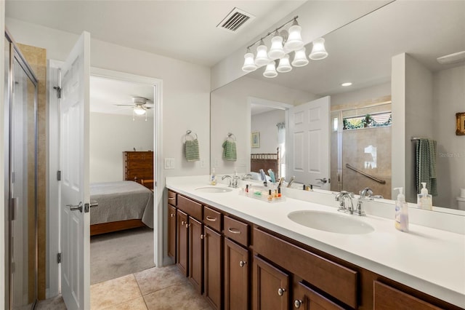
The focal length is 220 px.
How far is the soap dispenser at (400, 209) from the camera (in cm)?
103.7
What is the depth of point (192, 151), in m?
2.598
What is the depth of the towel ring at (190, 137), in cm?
268.2
